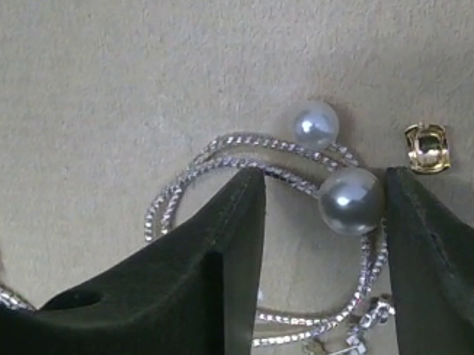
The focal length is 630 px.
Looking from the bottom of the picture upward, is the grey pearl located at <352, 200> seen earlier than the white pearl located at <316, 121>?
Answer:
yes
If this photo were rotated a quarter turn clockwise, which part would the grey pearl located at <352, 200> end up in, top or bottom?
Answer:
bottom
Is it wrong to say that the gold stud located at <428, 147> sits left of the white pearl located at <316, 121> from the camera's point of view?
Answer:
yes
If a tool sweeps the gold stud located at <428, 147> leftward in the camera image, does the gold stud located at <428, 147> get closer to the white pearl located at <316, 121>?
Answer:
yes
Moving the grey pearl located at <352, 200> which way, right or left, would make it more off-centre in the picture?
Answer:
right
